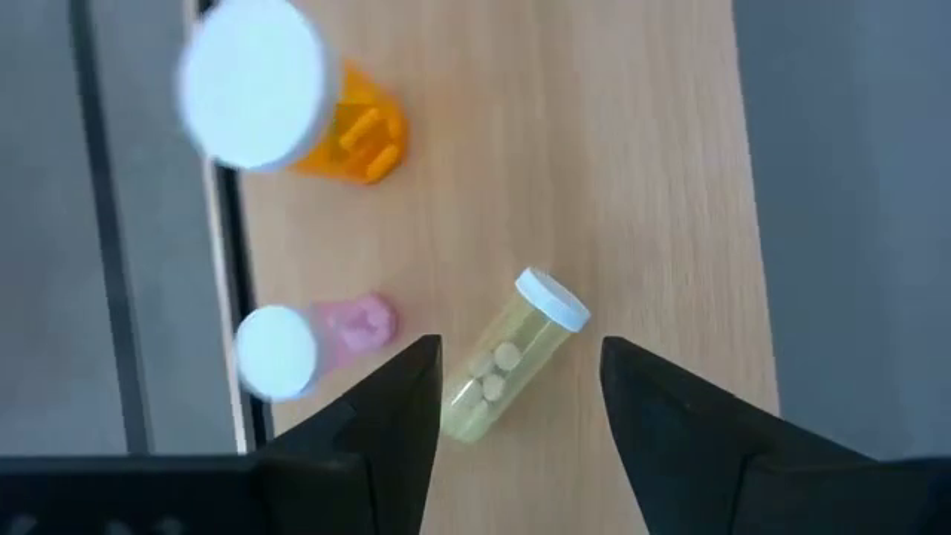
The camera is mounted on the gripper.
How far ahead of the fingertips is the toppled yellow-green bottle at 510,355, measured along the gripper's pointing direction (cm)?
approximately 6.3 centimetres
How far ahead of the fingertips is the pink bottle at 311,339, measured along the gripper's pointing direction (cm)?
approximately 1.9 centimetres
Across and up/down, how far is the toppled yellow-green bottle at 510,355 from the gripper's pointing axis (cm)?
0.1 centimetres to the right, 3.6 centimetres down
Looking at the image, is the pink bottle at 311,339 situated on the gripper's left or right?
left
